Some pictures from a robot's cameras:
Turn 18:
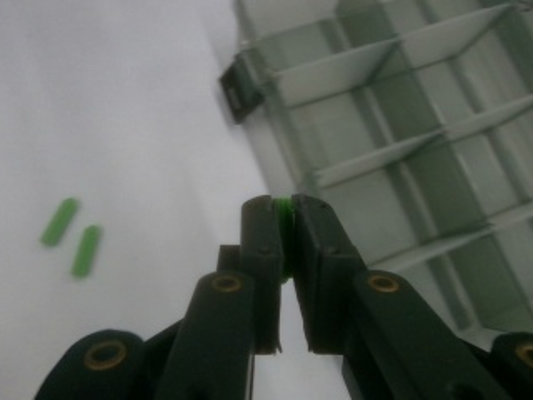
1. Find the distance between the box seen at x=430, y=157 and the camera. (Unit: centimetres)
17.8 cm
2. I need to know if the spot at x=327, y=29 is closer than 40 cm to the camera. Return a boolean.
true
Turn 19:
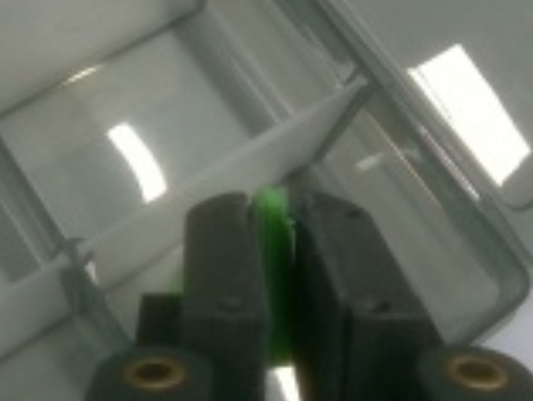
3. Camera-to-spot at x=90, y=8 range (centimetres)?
15.0 cm
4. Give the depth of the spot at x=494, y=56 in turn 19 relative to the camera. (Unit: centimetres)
19.2 cm
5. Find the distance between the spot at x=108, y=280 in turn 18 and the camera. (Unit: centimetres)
17.3 cm
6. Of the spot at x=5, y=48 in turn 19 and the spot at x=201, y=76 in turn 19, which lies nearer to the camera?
the spot at x=5, y=48 in turn 19
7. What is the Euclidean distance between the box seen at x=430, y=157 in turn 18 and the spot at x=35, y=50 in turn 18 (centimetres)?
21.7 cm
